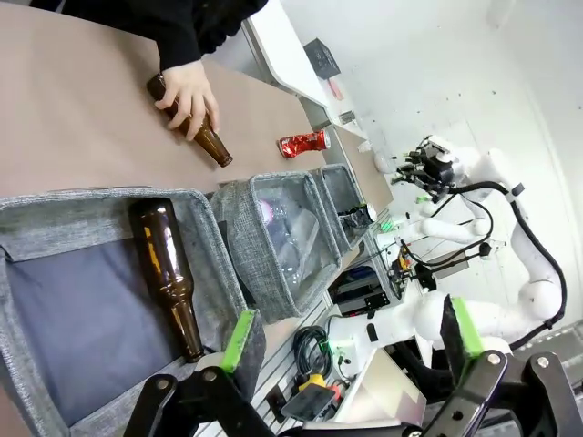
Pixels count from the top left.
| lens-to-Bottle basket located at (55, 222) distance (meters) | 0.27 |
| the red can located at (303, 144) range from camera (meters) | 0.82 |
| measured distance the red can located at (303, 144) to the Bottle basket located at (55, 222) (meters) | 0.64 |
